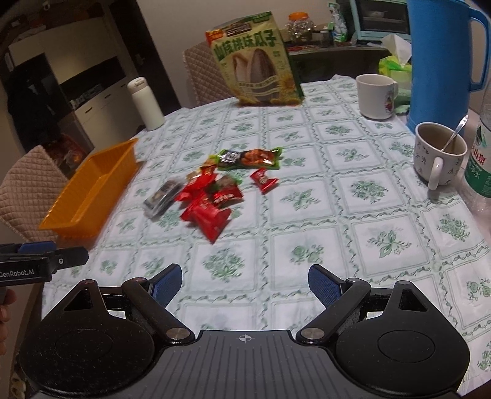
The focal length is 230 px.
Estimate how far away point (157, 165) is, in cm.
49.2
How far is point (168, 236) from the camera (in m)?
0.329
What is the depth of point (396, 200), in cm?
25.6
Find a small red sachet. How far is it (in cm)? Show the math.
Pixel: (264, 180)
Endpoints: (257, 169), (272, 189)
Apparent span = sqrt((272 - 257)**2 + (189 - 169)**2) = 25 px
Real span ~ 3.8 cm
Depth = focal length * real span / apparent span = 230 * 3.8 / 25 = 35.0 cm
